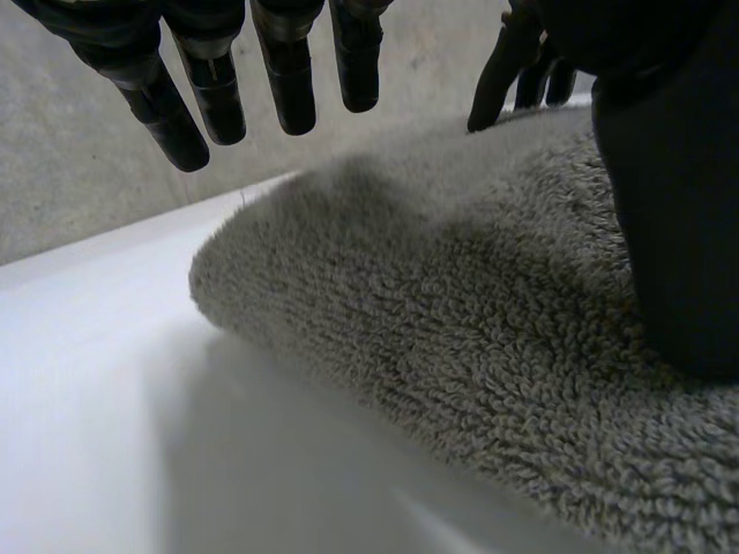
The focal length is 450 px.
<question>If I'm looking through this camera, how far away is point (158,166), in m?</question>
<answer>0.571</answer>
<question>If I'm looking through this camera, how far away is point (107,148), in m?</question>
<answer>0.538</answer>
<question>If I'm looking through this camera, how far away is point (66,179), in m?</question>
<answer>0.524</answer>
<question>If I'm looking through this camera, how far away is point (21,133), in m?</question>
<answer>0.493</answer>
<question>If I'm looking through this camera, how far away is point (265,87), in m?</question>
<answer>0.614</answer>
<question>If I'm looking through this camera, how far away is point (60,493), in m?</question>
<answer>0.204</answer>
